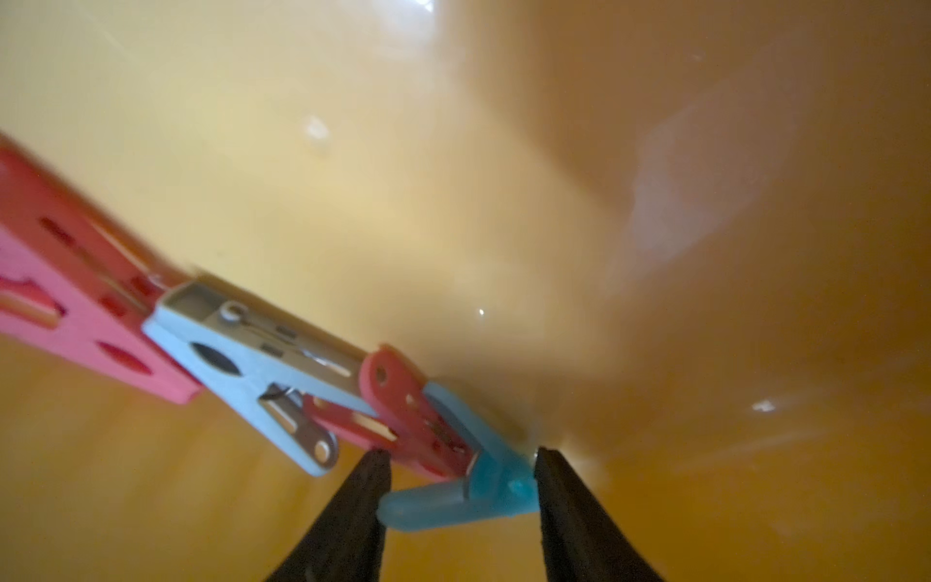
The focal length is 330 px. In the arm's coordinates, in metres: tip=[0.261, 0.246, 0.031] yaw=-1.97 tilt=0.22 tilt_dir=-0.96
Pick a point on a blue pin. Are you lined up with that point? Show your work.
Blue pin: at (493, 484)
Going straight down, the gripper lands at: (462, 459)
Gap right in the picture ≈ 0.008 m
Gap up in the picture ≈ -0.002 m
Picture right, in the arm's axes = (cos(yaw), sin(yaw)) = (cos(-1.97), sin(-1.97)) = (-0.389, -0.921)
Picture up, in the arm's axes = (-sin(yaw), cos(yaw)) = (0.921, -0.389)
Move = gap right × picture right + gap up × picture up = 0.008 × (-0.389, -0.921) + (-0.002) × (0.921, -0.389) = (-0.005, -0.007) m
Target = tip + move = (0.261, 0.246) + (-0.005, -0.007) = (0.256, 0.239) m
Distance to move = √((-0.005)² + (-0.007)²) = 0.009 m
Lined up (within 0.02 m)? 0.009 < 0.02, so yes
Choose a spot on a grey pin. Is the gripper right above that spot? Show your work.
Grey pin: at (242, 363)
Going straight down, the gripper lands at: (462, 459)
Gap right in the picture ≈ -0.054 m
Gap up in the picture ≈ 0.036 m
Picture right, in the arm's axes = (cos(yaw), sin(yaw)) = (cos(-1.97), sin(-1.97)) = (-0.389, -0.921)
Picture up, in the arm's axes = (-sin(yaw), cos(yaw)) = (0.921, -0.389)
Move = gap right × picture right + gap up × picture up = -0.054 × (-0.389, -0.921) + 0.036 × (0.921, -0.389) = (0.054, 0.036) m
Target = tip + move = (0.261, 0.246) + (0.054, 0.036) = (0.315, 0.282) m
Distance to move = √(0.054² + 0.036²) = 0.065 m
Lined up (within 0.02 m)? 0.065 ≥ 0.02, so no
